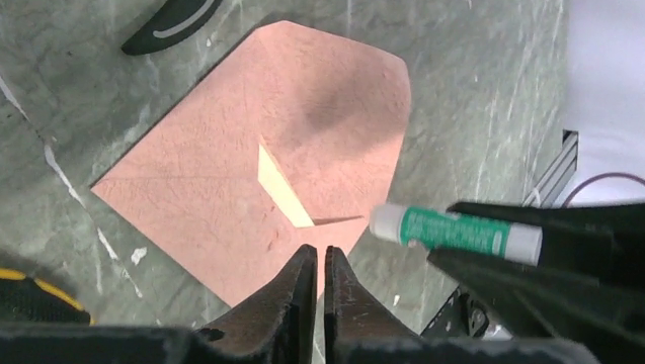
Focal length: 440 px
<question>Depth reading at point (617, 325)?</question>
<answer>14.5 cm</answer>
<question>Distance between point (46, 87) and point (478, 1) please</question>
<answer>34.8 cm</answer>
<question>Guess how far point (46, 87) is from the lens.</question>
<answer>16.9 cm</answer>
